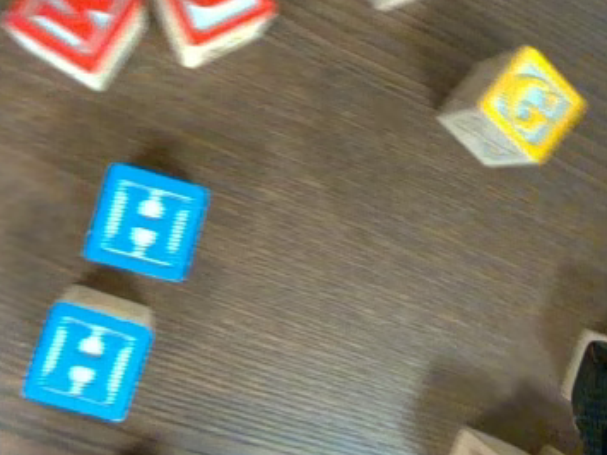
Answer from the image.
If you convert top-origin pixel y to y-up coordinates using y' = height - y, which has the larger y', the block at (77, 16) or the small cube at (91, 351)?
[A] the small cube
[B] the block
B
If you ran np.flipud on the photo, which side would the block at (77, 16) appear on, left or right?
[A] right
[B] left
B
